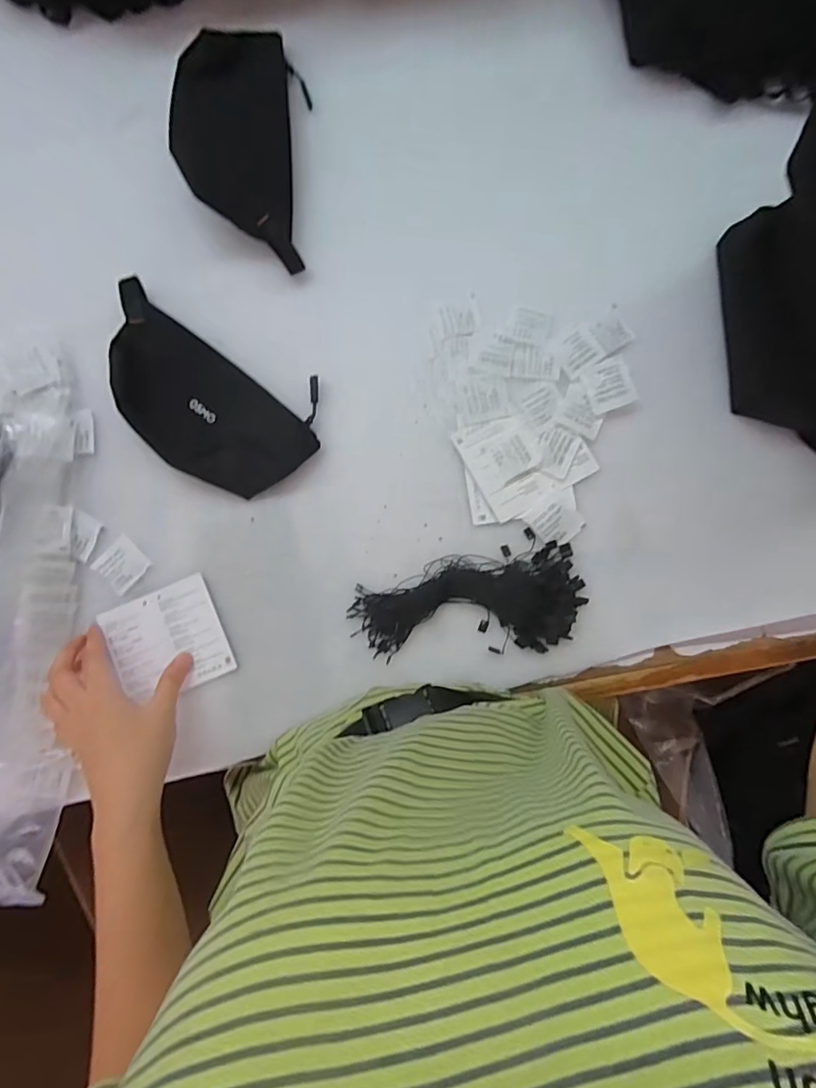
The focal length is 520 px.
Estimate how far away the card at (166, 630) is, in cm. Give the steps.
Edge pixels: (113, 663), (220, 621)
Real span ≈ 10.1 cm
Apparent span = sqrt((220 - 113)^2 + (663 - 621)^2) = 115 px
Depth = focal length * real span / apparent span = 520 * 10.1 / 115 = 45.7 cm
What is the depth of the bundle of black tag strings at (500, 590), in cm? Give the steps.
Edge pixels: (347, 618), (583, 582)
Real span ≈ 20.1 cm
Apparent span = sqrt((583 - 347)^2 + (618 - 582)^2) = 239 px
Depth = focal length * real span / apparent span = 520 * 20.1 / 239 = 43.7 cm
